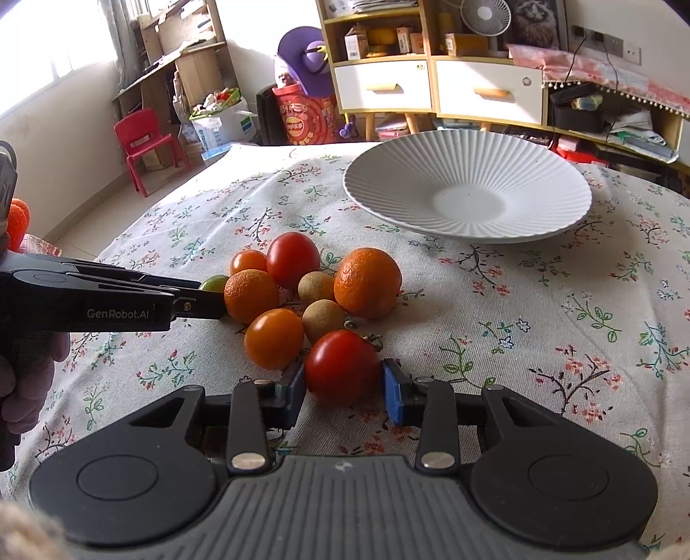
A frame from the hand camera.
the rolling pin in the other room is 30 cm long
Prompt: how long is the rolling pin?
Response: the rolling pin is 30 cm long.

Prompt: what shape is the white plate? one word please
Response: round

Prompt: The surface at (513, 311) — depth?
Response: 16.3 cm

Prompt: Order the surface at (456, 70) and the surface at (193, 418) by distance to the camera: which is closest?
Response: the surface at (193, 418)

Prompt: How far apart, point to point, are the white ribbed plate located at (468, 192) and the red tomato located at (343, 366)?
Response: 21.0 cm

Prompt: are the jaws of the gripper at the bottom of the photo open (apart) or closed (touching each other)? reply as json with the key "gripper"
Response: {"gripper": "open"}

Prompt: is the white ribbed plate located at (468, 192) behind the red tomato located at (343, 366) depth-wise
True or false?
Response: true

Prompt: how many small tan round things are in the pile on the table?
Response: two of them

